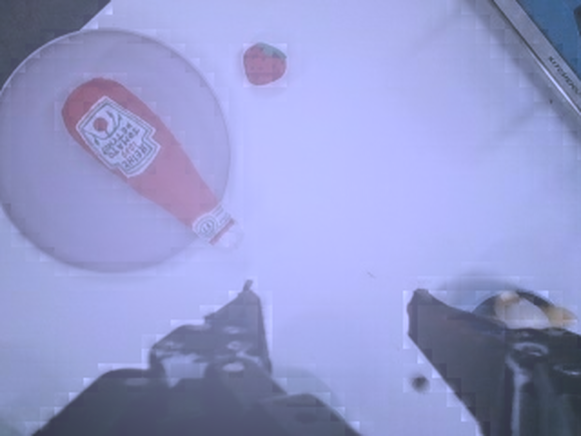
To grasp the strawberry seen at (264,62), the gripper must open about 4cm.
